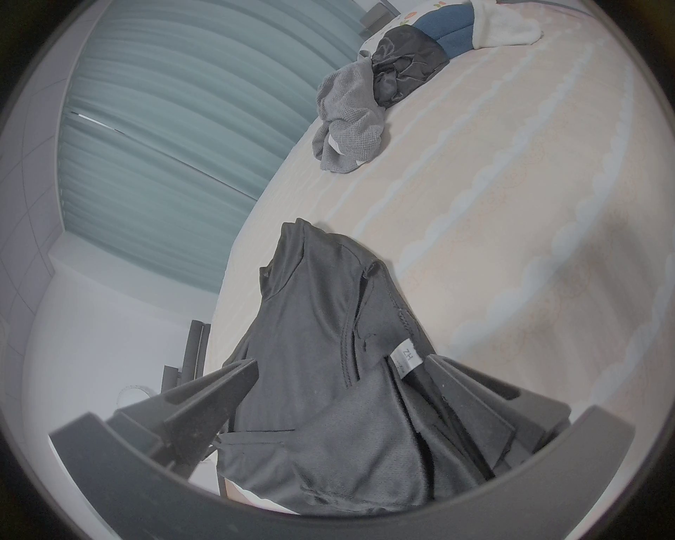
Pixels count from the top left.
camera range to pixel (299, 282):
26.1 cm
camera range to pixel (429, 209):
14.6 cm
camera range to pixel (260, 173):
131.2 cm
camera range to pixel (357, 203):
23.1 cm
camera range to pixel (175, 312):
177.0 cm
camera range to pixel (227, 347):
50.4 cm
